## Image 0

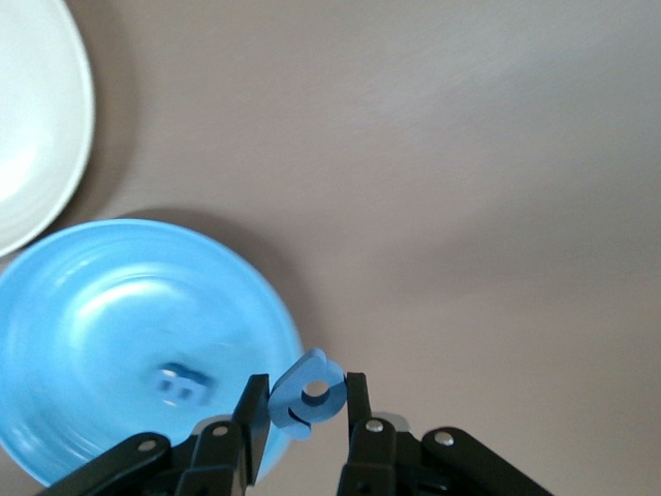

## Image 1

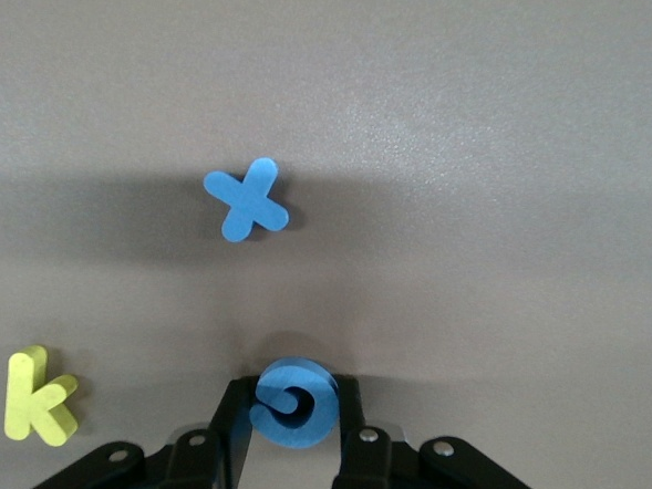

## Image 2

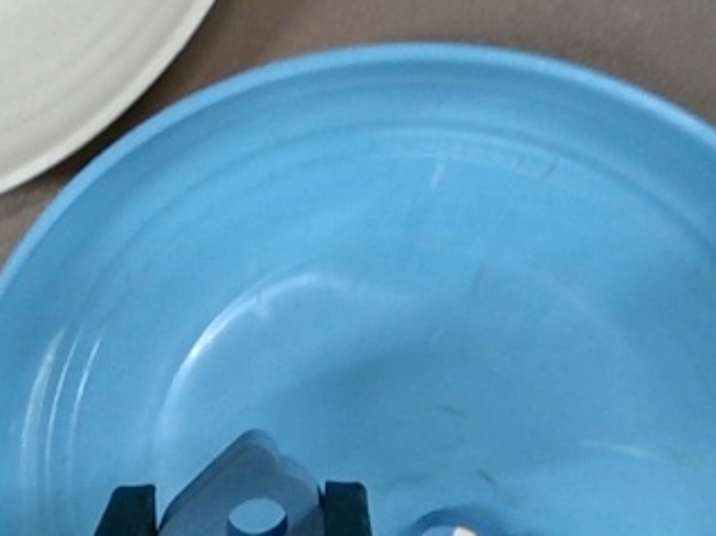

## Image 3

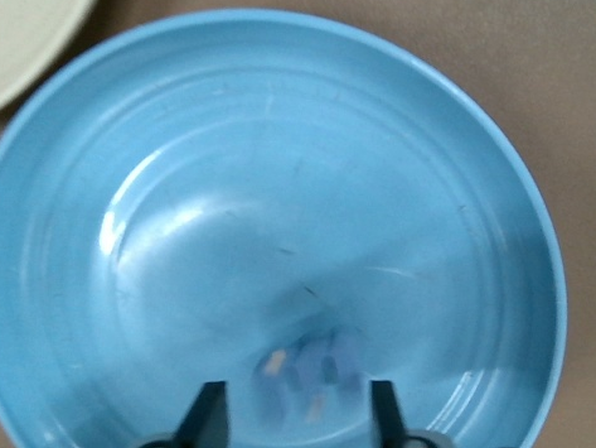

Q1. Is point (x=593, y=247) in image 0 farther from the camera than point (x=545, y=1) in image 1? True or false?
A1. True.

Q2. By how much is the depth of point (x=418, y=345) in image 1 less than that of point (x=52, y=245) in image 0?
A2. 73 mm.

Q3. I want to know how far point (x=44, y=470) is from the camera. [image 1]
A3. Approximately 160 mm.

